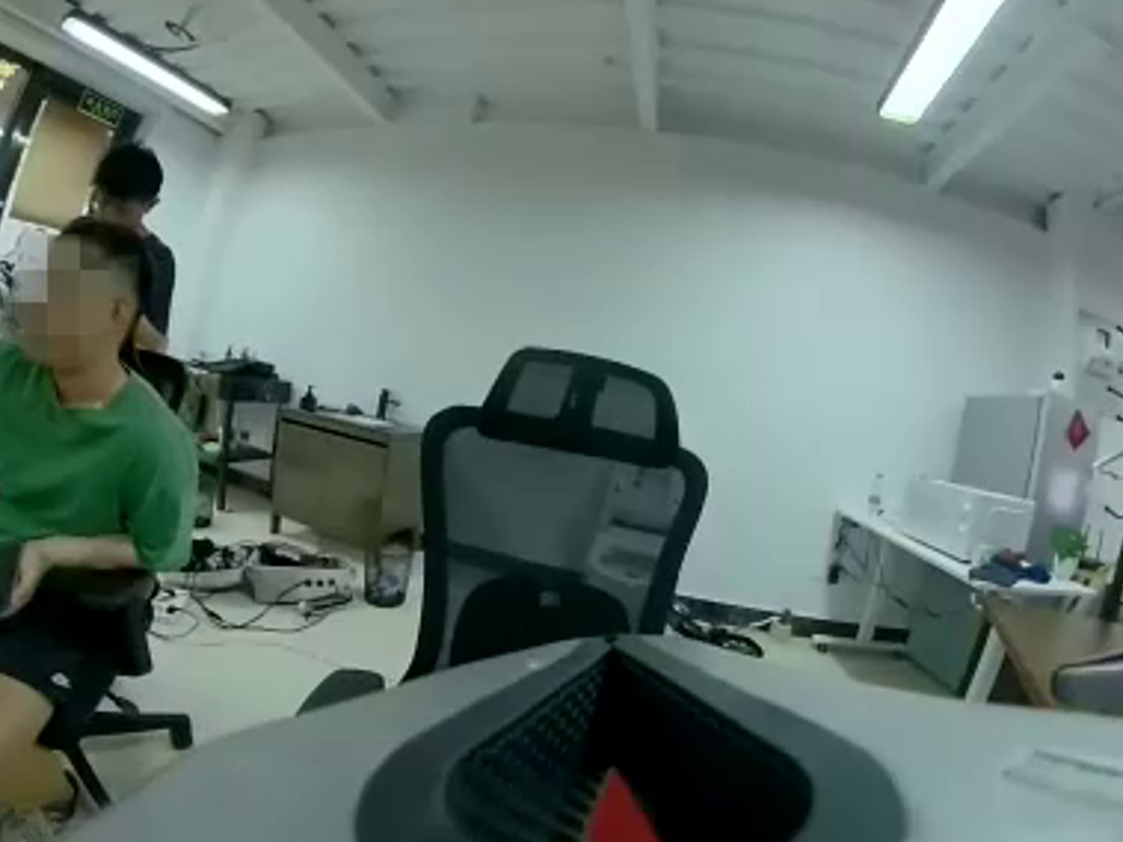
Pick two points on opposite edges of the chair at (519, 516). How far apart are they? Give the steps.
Actual span ~ 46.1 cm
Opposite edges: (422, 509), (691, 529)
Span in pixels = sqrt((691 - 422)**2 + (529 - 509)**2) = 270 px
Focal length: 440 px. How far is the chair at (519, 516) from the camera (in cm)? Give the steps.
Distance = focal length * actual span / span in pixels = 440 * 46.1 / 270 = 75.1 cm
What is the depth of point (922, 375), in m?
2.050
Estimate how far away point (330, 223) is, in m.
2.495
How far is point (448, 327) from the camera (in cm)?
238.2
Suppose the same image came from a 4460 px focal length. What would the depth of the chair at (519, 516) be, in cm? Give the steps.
Distance = focal length * actual span / span in pixels = 4460 * 46.1 / 270 = 761.5 cm
